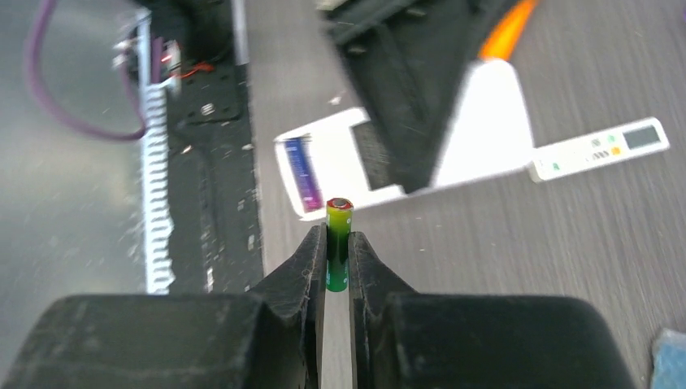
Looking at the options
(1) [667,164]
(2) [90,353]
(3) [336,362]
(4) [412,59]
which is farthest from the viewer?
(1) [667,164]

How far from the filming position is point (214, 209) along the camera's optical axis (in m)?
0.392

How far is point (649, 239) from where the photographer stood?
380 mm

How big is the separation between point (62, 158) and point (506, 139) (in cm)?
47.0

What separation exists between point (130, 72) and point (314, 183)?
352 millimetres

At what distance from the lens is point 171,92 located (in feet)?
1.356

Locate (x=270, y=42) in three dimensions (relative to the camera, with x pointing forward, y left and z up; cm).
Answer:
(42.7, 8.9, 18.4)

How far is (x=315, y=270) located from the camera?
0.097m

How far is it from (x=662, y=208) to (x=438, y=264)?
0.849 feet

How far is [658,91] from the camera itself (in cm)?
40.9

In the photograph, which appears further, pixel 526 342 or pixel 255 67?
pixel 255 67

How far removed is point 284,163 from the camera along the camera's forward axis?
21.1 centimetres

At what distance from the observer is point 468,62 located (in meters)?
0.146

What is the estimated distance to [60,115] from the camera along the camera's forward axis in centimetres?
41.4

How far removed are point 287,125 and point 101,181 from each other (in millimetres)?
221

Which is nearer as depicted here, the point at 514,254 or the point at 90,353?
the point at 90,353

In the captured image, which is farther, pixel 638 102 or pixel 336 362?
pixel 638 102

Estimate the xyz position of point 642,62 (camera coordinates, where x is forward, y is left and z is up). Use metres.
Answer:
(0.415, -0.358, 0.158)

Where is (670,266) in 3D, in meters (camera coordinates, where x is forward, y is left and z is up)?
(0.375, -0.355, -0.078)

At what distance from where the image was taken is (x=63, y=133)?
41.0cm

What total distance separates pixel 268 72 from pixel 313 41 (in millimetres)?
66

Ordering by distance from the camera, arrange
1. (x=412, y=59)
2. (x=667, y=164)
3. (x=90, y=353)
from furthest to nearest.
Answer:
1. (x=667, y=164)
2. (x=412, y=59)
3. (x=90, y=353)

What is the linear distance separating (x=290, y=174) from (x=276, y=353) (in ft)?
0.549
